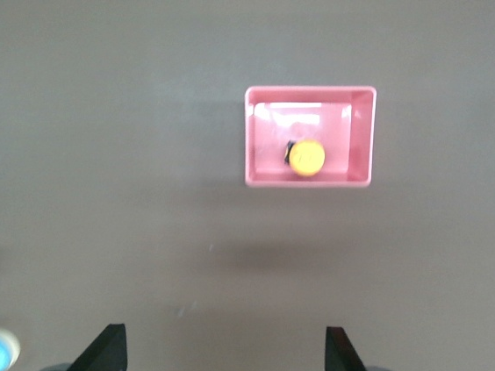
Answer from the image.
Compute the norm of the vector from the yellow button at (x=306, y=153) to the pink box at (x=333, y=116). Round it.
4 inches
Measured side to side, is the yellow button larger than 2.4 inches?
No
